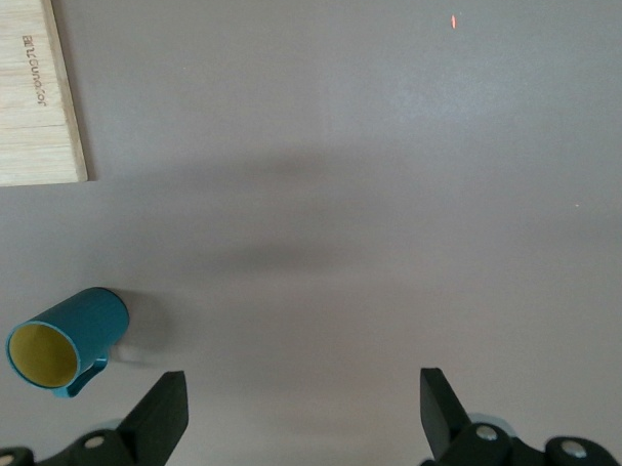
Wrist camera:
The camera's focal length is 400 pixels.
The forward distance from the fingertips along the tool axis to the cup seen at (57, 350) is 286 millimetres.
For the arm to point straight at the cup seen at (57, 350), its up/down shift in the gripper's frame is 112 millimetres down.
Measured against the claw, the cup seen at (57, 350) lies left.
